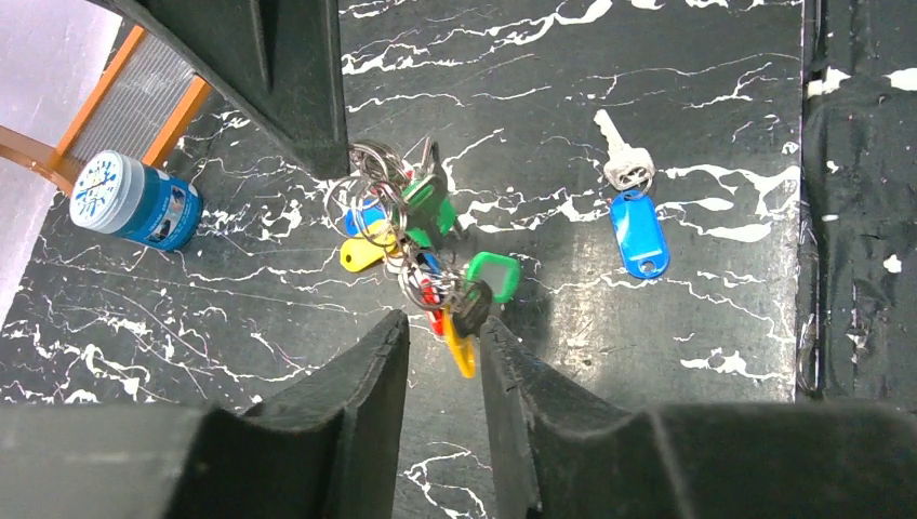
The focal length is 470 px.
Prompt: If I drag the blue tag @ <635, 222> straight away from the key @ <473, 302>, which way does it move in the image, right or left?
1. left
2. right
Response: 2

Prompt: Rotate the picture 270 degrees clockwise. Does the key @ <473, 302> end up above or below the blue tag @ <635, 222>?
1. above
2. below
Response: 2

